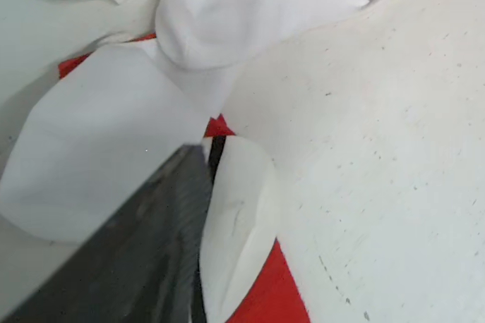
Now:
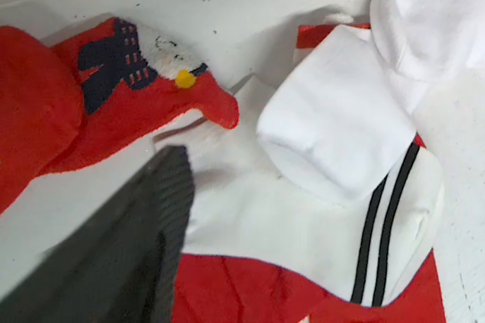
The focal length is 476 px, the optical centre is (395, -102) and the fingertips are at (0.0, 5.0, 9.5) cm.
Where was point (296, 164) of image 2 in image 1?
[62, 220]
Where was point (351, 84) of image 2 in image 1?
[117, 100]
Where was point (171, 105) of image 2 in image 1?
out of view
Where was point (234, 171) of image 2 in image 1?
out of view
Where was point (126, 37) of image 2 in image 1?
out of view
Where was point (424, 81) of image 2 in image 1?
[227, 67]
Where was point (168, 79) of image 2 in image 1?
out of view
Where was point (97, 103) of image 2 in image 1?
out of view
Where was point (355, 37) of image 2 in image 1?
[127, 50]
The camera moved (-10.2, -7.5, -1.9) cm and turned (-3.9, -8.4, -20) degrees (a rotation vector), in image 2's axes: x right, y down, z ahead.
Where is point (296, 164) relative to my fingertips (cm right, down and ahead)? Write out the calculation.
Match in image 1: (62, 220)
Lens distortion: small
With the camera's turn undone = (62, 220) rotated by (3.9, 8.4, 20) degrees = (94, 45)
Disparity in x = 94 - 296 = -202 px
Pixels from centre = 94 - 395 = -301 px
Depth = (focal length * move right - pixels from centre * move ahead) / disparity = (476 * (-10.2) - (-301) * (-1.9)) / (-202) = (-4855.2 - 571.9) / (-202) = -5427.1 / (-202) = 26.9 cm
Right of the camera ≈ -5.6 cm
Down from the camera ≈ 14.1 cm
Offset = (right, down, depth) - fingertips = (-5.6, 14.1, 26.9) - (0.0, 5.0, 9.5) = (-5.6, 9.1, 17.4) cm
Between the fingers? no
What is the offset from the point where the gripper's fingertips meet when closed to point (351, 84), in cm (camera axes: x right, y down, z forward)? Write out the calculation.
Match in image 1: (117, 100)
Lens distortion: small
With the camera's turn undone = (117, 100) rotated by (3.9, 8.4, 20) degrees = (166, -35)
Disparity in x = 166 - 351 = -185 px
Pixels from centre = 166 - 395 = -229 px
Depth = (focal length * move right - pixels from centre * move ahead) / disparity = (476 * (-10.2) - (-229) * (-1.9)) / (-185) = (-4855.2 - 435.1) / (-185) = -5290.3 / (-185) = 28.6 cm
Right of the camera ≈ -2.7 cm
Down from the camera ≈ 10.5 cm
Offset = (right, down, depth) - fingertips = (-2.7, 10.5, 28.6) - (0.0, 5.0, 9.5) = (-2.7, 5.5, 19.1) cm
Between the fingers? no
